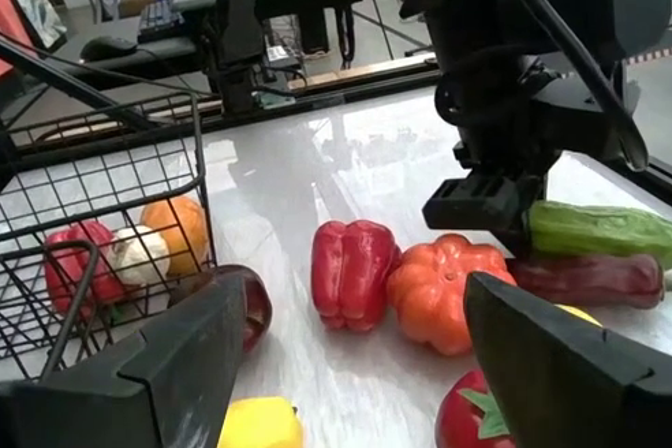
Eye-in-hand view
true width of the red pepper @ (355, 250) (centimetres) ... 5.5
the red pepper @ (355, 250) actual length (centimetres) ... 8.0
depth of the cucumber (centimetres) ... 31.3
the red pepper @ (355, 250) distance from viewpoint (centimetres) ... 32.0
